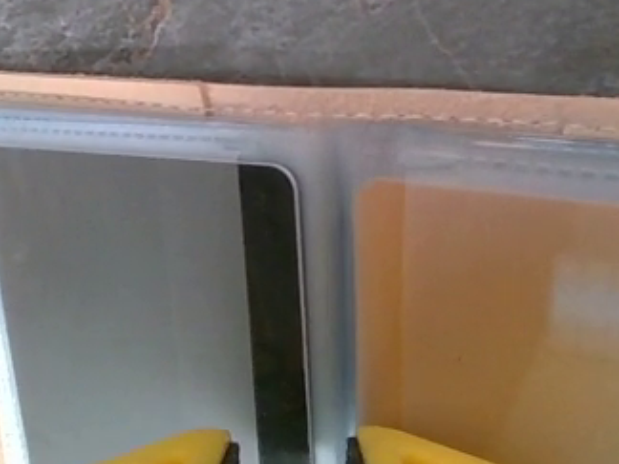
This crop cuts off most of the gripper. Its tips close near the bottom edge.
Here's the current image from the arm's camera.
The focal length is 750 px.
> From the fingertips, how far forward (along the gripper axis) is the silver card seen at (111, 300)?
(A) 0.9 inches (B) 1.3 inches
(A) 0.9 inches
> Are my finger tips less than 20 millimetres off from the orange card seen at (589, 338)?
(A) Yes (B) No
(B) No
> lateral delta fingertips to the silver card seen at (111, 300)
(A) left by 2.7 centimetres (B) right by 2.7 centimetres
(A) left by 2.7 centimetres
